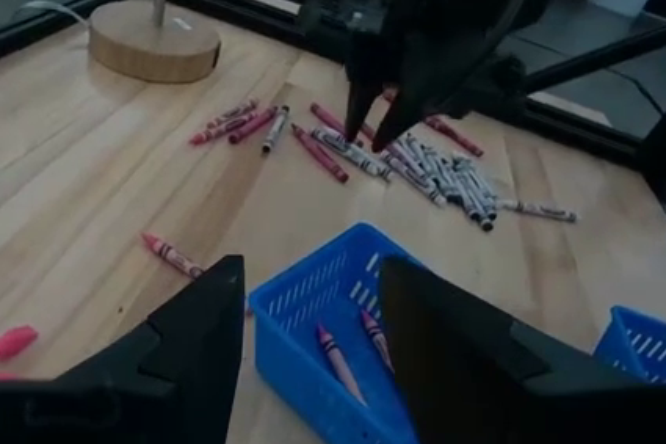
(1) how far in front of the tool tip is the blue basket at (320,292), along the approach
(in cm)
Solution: 18.3 cm
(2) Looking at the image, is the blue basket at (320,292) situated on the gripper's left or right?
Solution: right
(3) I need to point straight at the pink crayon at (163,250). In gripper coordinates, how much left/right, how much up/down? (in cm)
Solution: left by 8.4 cm, down by 9.7 cm
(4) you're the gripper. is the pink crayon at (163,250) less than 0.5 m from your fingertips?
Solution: yes
